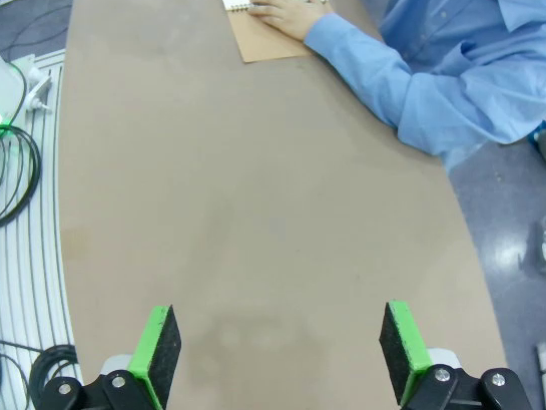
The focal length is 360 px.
How far does the table at (216, 161) lie from the point of view of this shot? Use a full sentence.
Along the camera's viewing axis, the table at (216, 161) is 0.509 meters out.
How far is point (331, 51) from where the picture was taken? Use a full sentence.
From the viewpoint of this photo, point (331, 51) is 0.561 meters away.
Would point (486, 317) be more than 0.2 meters from the camera in this shot?
yes
Give me the depth of point (10, 276). Use a full sentence.
Relative to the camera, point (10, 276) sits at a depth of 0.544 meters.
Give me the range from the camera to point (164, 69). Use a full sentence.
The camera is separated from point (164, 69) by 0.555 meters.
i need the depth for point (428, 145)
Use a full sentence.
The picture puts point (428, 145) at a depth of 0.528 meters.
Compute the depth of point (358, 198) in camera coordinates. Use a full sentence.
The picture puts point (358, 198) at a depth of 0.515 meters.
What depth does the camera see point (415, 185) at? Use a full sentence.
Point (415, 185) sits 0.534 meters from the camera.
